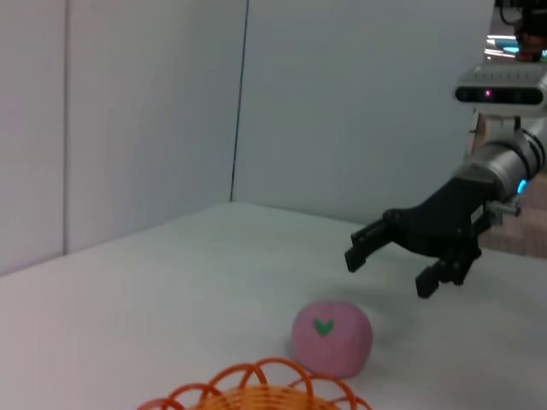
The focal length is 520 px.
Under 100 centimetres from the camera, the point at x=383, y=124? (yes/no)
=> yes
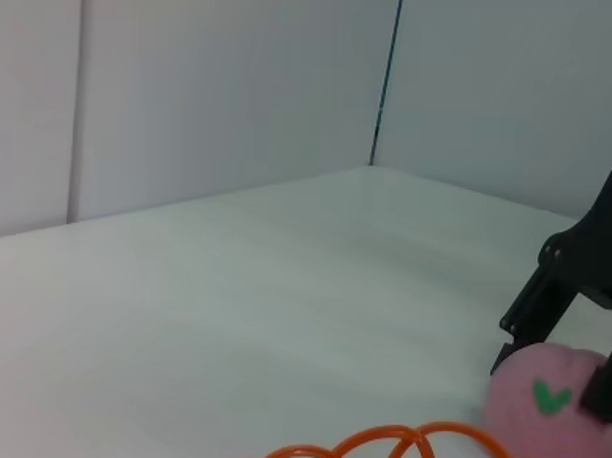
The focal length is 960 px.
Under 100 centimetres from the camera, the point at x=342, y=190? (yes/no)
=> yes
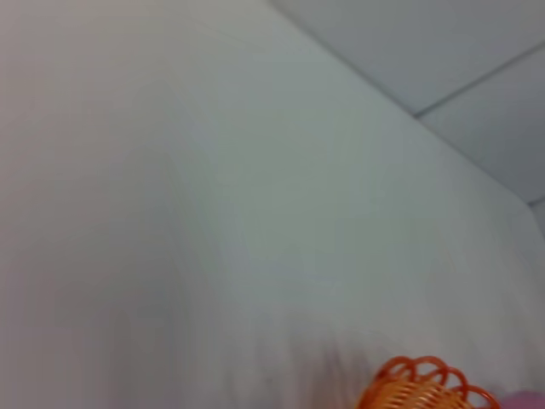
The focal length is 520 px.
Under 47 centimetres from the camera, the point at x=51, y=48? (yes/no)
=> yes
